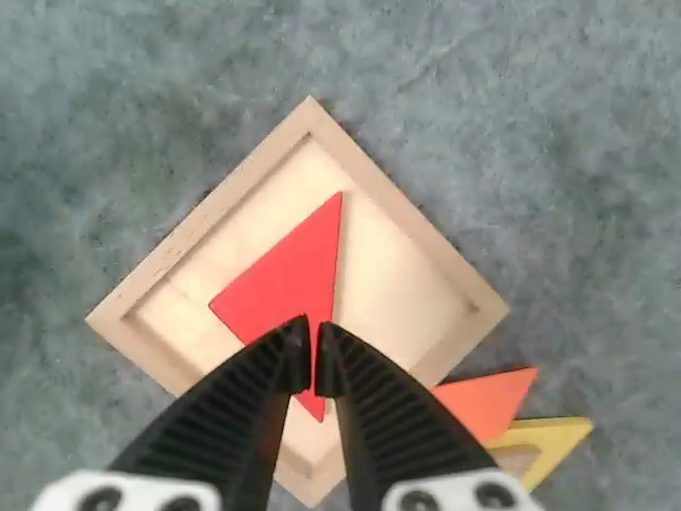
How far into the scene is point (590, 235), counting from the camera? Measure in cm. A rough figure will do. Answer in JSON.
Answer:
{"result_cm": 22}
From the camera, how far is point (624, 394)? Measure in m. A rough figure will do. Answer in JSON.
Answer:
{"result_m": 0.23}
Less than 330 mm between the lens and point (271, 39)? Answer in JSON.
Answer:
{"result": true}
